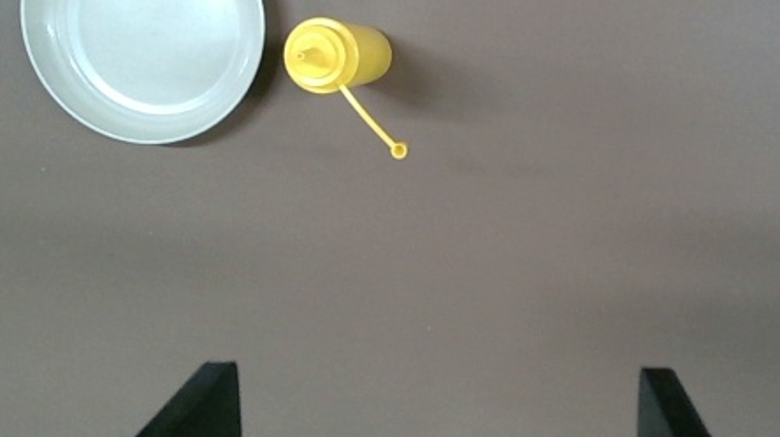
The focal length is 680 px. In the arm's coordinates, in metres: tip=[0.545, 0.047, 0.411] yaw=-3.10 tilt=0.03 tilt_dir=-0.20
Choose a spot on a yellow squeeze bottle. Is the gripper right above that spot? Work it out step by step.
Yellow squeeze bottle: at (338, 51)
Going straight down, the gripper lands at: (490, 152)
Error right in the image ≈ -0.088 m
Error up in the image ≈ 0.084 m
Image right, in the arm's axes = (cos(yaw), sin(yaw)) = (cos(-3.10), sin(-3.10)) = (-0.999, -0.042)
Image up, in the arm's axes = (-sin(yaw), cos(yaw)) = (0.042, -0.999)
Move = error right × image right + error up × image up = -0.088 × (-0.999, -0.042) + 0.084 × (0.042, -0.999) = (0.091, -0.080) m
Goal = tip + move = (0.545, 0.047) + (0.091, -0.080) = (0.636, -0.033) m
Length of the move = √(0.091² + (-0.080)²) = 0.121 m
Lined up (within 0.02 m)? 0.121 ≥ 0.02, so no
